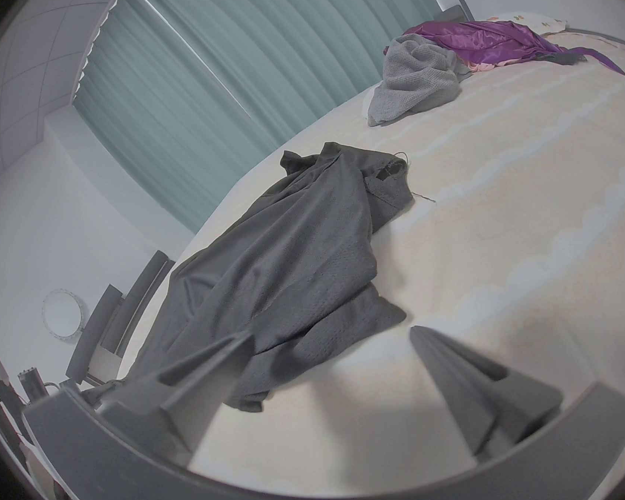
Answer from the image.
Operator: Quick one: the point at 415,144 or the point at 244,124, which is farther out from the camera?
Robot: the point at 244,124
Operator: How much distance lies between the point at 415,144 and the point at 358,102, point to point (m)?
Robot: approximately 0.617 meters
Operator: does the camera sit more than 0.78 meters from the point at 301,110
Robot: yes
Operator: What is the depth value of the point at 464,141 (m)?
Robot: approximately 0.129 meters
